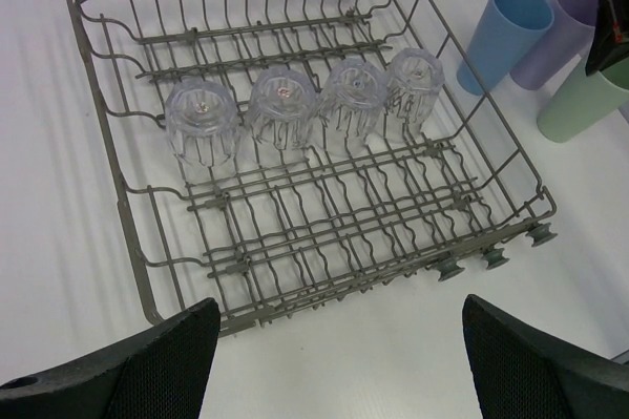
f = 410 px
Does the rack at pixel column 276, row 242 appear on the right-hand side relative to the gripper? No.
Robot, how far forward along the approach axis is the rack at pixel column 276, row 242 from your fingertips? The approach depth from the fingertips to the rack at pixel column 276, row 242 is about 0.226 m.
